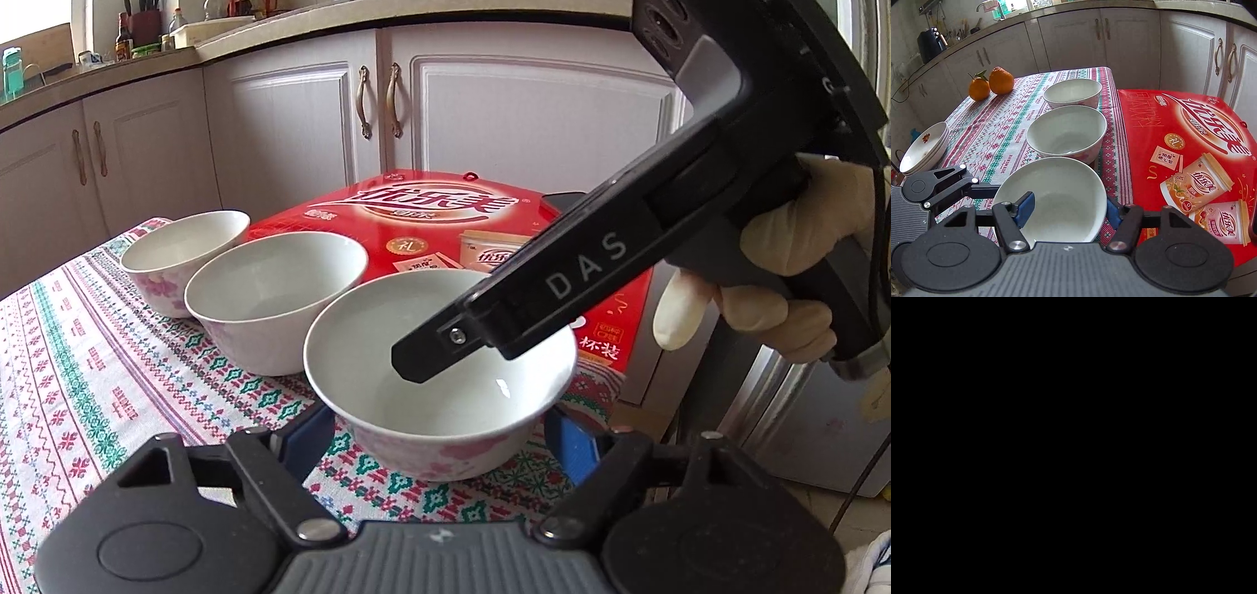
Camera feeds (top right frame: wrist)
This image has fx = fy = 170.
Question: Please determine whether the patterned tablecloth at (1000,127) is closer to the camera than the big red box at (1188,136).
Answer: No

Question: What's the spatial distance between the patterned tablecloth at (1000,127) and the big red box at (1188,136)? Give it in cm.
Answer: 38.0 centimeters

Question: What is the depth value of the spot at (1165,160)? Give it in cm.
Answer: 23.1 centimeters

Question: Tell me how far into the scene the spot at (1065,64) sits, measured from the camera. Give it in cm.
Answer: 100.1 centimeters

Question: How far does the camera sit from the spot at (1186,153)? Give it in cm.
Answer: 23.0 centimeters

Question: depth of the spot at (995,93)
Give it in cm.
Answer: 47.4 centimeters

